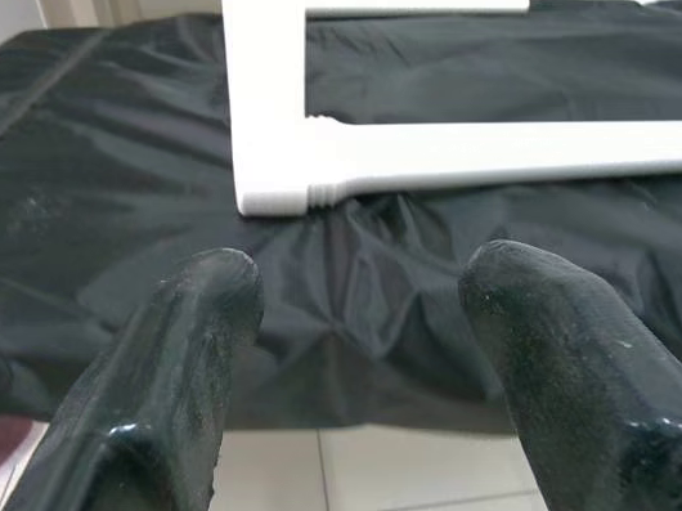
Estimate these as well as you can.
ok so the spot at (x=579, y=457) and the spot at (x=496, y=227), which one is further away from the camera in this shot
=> The spot at (x=496, y=227).
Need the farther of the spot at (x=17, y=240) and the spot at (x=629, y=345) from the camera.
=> The spot at (x=17, y=240).
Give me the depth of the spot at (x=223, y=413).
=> About 8.3 cm.
